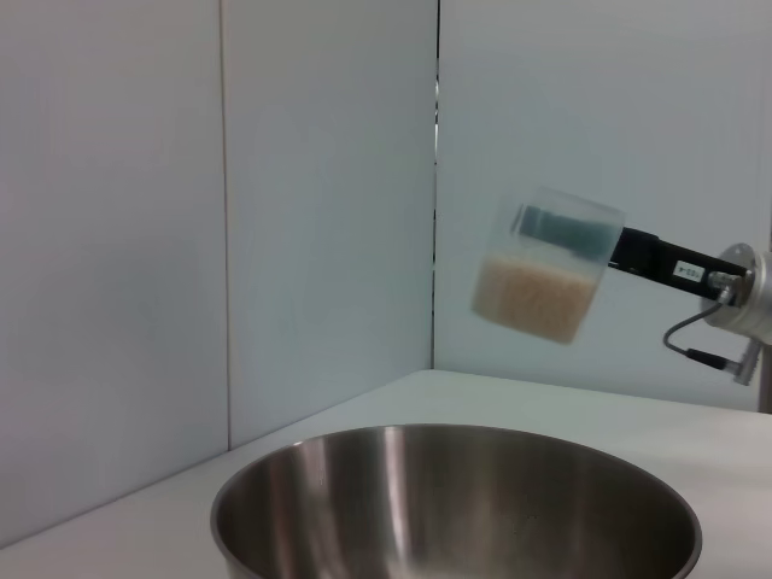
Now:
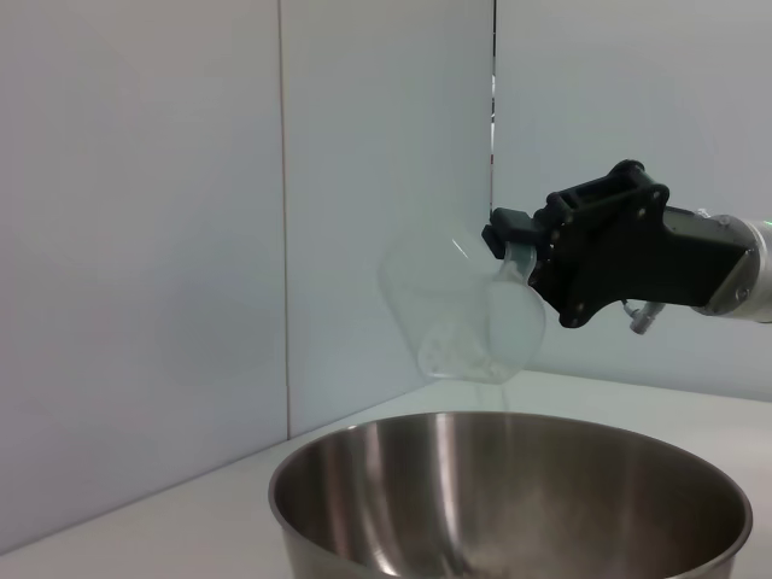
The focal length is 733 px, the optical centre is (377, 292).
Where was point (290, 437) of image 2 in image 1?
[231, 447]
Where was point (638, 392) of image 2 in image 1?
[579, 395]
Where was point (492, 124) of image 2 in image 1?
[436, 126]
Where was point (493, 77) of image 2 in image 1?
[437, 82]
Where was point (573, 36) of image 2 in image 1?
[517, 41]
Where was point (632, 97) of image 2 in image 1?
[574, 103]
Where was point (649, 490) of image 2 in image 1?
[598, 503]
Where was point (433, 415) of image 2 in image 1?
[382, 429]
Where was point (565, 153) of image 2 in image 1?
[508, 158]
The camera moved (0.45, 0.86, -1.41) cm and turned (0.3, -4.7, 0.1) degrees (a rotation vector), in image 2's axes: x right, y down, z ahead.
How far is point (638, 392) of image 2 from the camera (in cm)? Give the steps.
Same point in image 1: (579, 395)
Lens distortion: small
With the camera's turn undone = (579, 395) rotated by (-0.3, 4.7, -0.1) degrees = (646, 401)
Parallax in y = 401 − 392 = 9 px, too small to triangulate
Depth by eye ≈ 84.8 cm
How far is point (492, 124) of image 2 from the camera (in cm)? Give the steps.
Same point in image 1: (436, 126)
Lens distortion: small
With the camera's turn undone = (436, 126) rotated by (-0.3, 4.7, -0.1) degrees = (497, 128)
Parallax in x = 497 − 492 = 5 px, too small to triangulate
Depth by eye ≈ 96.6 cm
